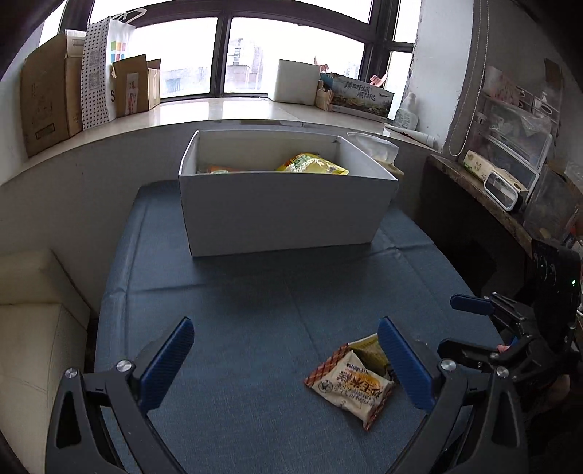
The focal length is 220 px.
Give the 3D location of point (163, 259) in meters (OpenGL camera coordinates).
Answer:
(-0.172, -0.009, -0.276)

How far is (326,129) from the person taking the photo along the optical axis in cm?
47.2

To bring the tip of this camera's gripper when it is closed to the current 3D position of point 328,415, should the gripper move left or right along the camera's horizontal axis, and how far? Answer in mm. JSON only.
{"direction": "right", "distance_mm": 39}

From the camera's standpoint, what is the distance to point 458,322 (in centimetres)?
26.2

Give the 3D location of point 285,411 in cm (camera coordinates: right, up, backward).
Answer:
(-0.2, -14.6, -16.9)

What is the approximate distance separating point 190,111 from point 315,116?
34.4 centimetres

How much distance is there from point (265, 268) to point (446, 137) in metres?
0.787

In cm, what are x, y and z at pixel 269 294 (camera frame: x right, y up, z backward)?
(-2.1, -5.0, -26.4)

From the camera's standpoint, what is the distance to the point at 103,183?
370 millimetres

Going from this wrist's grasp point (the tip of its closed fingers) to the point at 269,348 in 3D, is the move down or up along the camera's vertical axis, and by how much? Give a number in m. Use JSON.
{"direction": "down", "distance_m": 0.063}

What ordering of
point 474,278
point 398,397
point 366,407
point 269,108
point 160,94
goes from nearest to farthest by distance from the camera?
point 366,407, point 398,397, point 269,108, point 160,94, point 474,278

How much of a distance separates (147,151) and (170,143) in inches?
2.20

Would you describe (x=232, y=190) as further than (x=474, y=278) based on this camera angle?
No

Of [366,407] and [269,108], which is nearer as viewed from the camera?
[366,407]

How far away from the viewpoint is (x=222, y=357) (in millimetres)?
200

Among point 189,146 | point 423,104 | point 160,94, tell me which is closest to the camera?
point 189,146

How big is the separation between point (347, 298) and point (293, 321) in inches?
3.13

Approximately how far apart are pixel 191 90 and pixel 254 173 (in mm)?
877

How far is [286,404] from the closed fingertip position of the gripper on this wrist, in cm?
11.5

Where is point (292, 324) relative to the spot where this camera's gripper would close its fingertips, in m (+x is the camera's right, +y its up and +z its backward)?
(0.006, -0.045, -0.109)

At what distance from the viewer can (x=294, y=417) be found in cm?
16.6

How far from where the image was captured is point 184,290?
0.248 meters

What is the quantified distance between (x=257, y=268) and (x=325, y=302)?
0.322 feet

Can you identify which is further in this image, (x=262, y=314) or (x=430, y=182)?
(x=430, y=182)

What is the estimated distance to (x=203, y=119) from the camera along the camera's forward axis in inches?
15.28

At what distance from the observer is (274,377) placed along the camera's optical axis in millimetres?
194

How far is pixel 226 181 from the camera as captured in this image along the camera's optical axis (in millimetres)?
225
